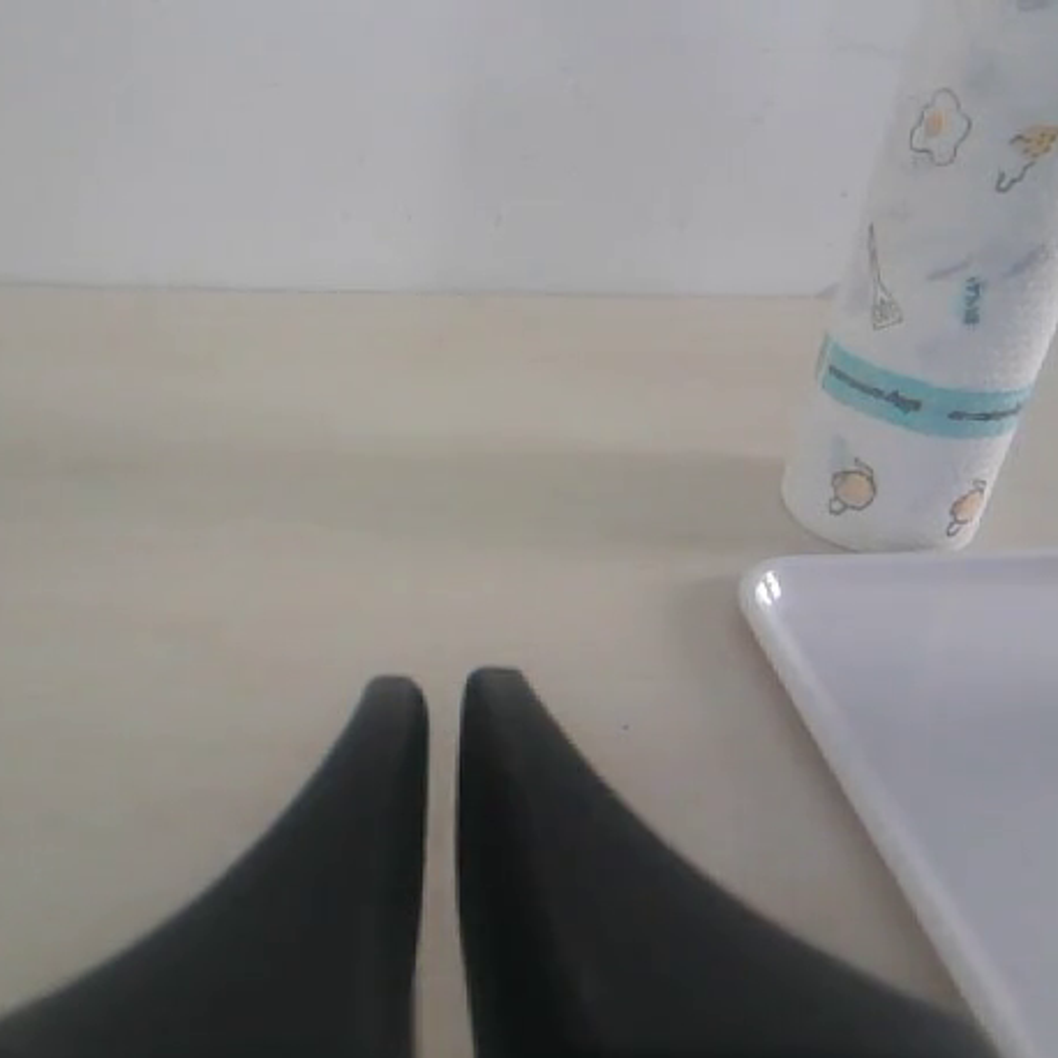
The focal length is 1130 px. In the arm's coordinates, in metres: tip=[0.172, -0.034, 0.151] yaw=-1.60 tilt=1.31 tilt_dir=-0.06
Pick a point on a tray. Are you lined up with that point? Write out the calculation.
Tray: at (1001, 786)
Going straight down, the gripper lands: below the image
Offset right in the image ≈ 0.185 m
Offset up in the image ≈ 0.157 m
Image right, in the arm's axes = (cos(yaw), sin(yaw)) = (cos(-1.60), sin(-1.60)) = (-0.029, -1.000)
Image up, in the arm's axes = (-sin(yaw), cos(yaw)) = (1.000, -0.029)
Move = offset right × image right + offset up × image up = 0.185 × (-0.029, -1.000) + 0.157 × (1.000, -0.029) = (0.152, -0.190) m
Target = tip + move = (0.172, -0.034) + (0.152, -0.190) = (0.324, -0.224) m
Length of the move = √(0.152² + (-0.190)²) = 0.243 m
Lined up (within 0.02 m)? 0.243 ≥ 0.02, so no
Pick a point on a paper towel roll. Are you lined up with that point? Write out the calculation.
Paper towel roll: at (957, 301)
Going straight down, the gripper lands: below the image
Offset right in the image ≈ 0.193 m
Offset up in the image ≈ 0.303 m
Image right, in the arm's axes = (cos(yaw), sin(yaw)) = (cos(-1.60), sin(-1.60)) = (-0.029, -1.000)
Image up, in the arm's axes = (-sin(yaw), cos(yaw)) = (1.000, -0.029)
Move = offset right × image right + offset up × image up = 0.193 × (-0.029, -1.000) + 0.303 × (1.000, -0.029) = (0.297, -0.202) m
Target = tip + move = (0.172, -0.034) + (0.297, -0.202) = (0.469, -0.236) m
Length of the move = √(0.297² + (-0.202)²) = 0.359 m
Lined up (within 0.02 m)? 0.359 ≥ 0.02, so no
